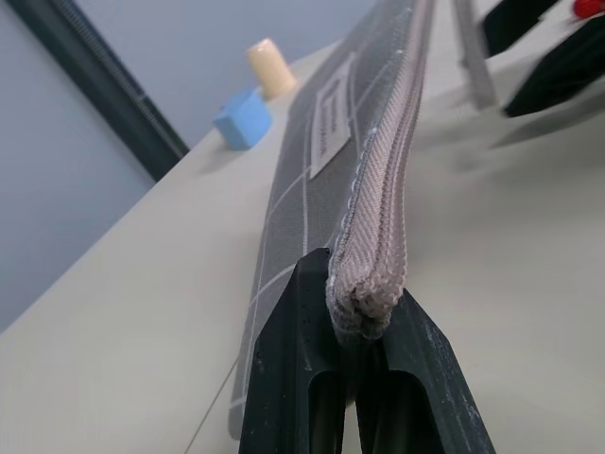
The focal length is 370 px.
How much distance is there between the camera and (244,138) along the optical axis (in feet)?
1.57

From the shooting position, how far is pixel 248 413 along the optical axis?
0.184 ft

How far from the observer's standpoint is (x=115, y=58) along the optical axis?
0.76 m

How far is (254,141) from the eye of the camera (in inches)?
19.22

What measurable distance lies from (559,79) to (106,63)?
31.88 inches

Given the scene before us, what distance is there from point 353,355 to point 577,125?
20.8cm

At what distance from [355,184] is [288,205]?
8.2 cm

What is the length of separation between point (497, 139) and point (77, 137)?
0.84 meters

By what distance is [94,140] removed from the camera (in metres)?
0.82

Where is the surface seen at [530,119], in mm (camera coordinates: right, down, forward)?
(135, -65, 220)

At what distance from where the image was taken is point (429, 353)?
6.1cm

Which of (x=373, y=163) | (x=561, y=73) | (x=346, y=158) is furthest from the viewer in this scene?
(x=561, y=73)

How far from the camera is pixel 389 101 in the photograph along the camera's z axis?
0.10 meters

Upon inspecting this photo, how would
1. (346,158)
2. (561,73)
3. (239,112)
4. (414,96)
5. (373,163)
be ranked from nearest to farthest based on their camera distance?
(373,163) < (414,96) < (346,158) < (561,73) < (239,112)

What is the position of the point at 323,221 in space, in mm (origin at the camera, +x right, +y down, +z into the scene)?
(7, -3, 131)

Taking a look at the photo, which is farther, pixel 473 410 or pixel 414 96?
pixel 414 96

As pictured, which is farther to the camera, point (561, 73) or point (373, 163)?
point (561, 73)

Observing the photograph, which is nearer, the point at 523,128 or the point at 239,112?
the point at 523,128

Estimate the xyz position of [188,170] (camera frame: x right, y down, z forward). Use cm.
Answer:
(-17.1, -8.8, 55.8)

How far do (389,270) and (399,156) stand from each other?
0.106 ft

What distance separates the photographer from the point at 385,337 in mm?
63

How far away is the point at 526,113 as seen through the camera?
0.664ft

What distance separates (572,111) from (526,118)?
2.3cm
